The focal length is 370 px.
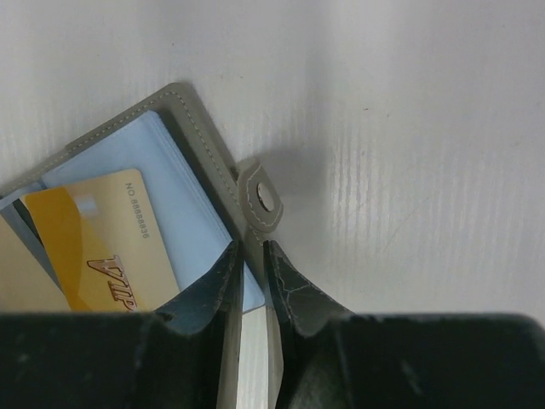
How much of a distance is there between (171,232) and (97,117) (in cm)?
6.0

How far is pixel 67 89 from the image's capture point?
0.506ft

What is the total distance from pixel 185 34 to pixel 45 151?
0.270 feet

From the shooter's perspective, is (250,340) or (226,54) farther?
(250,340)

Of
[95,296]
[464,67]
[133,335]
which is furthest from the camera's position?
[95,296]

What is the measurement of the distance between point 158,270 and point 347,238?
3.36 inches

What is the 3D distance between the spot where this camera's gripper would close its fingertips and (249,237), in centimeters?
1.4

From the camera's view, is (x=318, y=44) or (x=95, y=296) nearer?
(x=318, y=44)

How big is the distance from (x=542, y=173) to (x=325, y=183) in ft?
0.284

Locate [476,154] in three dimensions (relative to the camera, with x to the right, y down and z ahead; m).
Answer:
(0.082, -0.020, 0.152)

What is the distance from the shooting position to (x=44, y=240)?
0.525ft

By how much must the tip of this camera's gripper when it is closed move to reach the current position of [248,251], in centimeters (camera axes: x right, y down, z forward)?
(-0.3, 0.4, 1.6)

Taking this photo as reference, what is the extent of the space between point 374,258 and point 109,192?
11.9 centimetres

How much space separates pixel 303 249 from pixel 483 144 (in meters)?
0.085

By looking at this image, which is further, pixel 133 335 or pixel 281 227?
pixel 281 227

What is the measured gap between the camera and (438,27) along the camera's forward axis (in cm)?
14.1

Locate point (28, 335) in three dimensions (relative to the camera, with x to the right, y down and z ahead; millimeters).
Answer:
(-22, 12, 32)

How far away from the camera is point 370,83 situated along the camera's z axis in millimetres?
147

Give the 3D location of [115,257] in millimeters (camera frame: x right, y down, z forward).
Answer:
(-70, 24, 161)

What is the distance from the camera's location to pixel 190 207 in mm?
158

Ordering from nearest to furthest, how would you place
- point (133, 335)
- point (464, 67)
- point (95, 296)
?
point (133, 335) → point (464, 67) → point (95, 296)

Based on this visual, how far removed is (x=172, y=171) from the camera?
155 mm

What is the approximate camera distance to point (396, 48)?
144 millimetres

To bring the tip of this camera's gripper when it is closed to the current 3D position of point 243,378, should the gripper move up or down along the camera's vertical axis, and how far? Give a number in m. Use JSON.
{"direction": "down", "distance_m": 0.072}

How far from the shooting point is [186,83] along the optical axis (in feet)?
0.496

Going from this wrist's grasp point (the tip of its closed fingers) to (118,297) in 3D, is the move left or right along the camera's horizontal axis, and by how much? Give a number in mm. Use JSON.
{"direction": "left", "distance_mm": 63}

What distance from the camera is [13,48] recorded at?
0.495 feet
